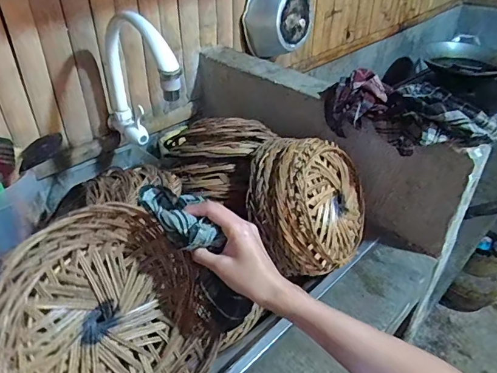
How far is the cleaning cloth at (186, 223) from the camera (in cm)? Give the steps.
Opposite edges: (157, 185), (217, 253)
Real size ≈ 9.4 cm
Size in the image = √((217 − 157)² + (253 − 185)²) = 91 px
Focal length ≈ 400 px
Depth = focal length × real size / size in the image = 400 × 9.4 / 91 = 41.3 cm
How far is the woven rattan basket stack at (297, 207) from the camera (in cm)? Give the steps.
Opposite edges: (304, 138), (304, 275)
Real size ≈ 21.7 cm
Size in the image = 275 − 138 = 137 px
Depth = focal length × real size / size in the image = 400 × 21.7 / 137 = 63.4 cm
